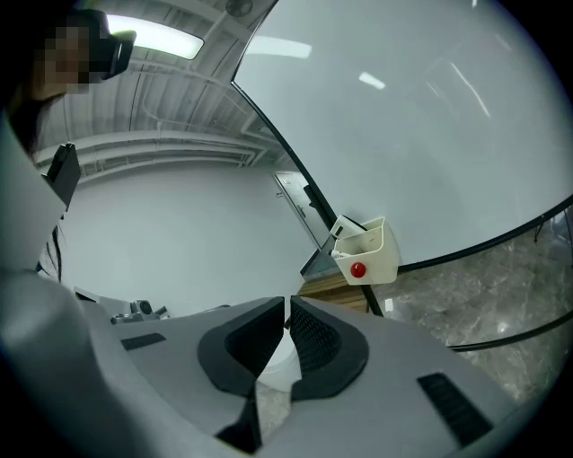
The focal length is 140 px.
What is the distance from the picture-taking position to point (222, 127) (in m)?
1.630

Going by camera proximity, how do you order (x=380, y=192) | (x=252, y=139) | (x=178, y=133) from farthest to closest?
(x=252, y=139)
(x=178, y=133)
(x=380, y=192)

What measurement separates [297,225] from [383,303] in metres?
1.954

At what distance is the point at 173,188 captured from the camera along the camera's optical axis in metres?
1.261

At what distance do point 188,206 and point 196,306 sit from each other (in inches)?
41.11

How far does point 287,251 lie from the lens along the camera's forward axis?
2174mm

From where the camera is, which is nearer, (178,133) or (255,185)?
(178,133)

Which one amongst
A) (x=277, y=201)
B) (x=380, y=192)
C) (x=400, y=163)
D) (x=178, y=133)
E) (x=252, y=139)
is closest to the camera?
(x=400, y=163)

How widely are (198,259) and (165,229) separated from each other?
1.434ft

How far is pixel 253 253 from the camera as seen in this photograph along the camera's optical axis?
169.8cm

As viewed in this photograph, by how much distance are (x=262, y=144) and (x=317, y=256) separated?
2.390m

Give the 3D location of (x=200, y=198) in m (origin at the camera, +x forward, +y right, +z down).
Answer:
(1.472, -1.044, -0.368)

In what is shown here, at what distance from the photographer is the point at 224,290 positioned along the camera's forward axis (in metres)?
1.236

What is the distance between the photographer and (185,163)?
1.475 m

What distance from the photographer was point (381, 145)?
26.2 cm

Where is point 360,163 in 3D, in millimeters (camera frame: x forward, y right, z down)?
(316, 198, -175)

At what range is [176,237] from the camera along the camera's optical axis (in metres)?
1.114

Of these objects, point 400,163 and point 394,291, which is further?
point 394,291

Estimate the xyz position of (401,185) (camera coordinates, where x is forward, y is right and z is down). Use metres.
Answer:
(0.265, 0.284, -0.108)

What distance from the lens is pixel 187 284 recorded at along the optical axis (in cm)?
101.8

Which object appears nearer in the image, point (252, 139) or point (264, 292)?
point (264, 292)

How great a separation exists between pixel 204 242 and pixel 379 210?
4.928 ft

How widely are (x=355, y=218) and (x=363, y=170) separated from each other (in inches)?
5.42
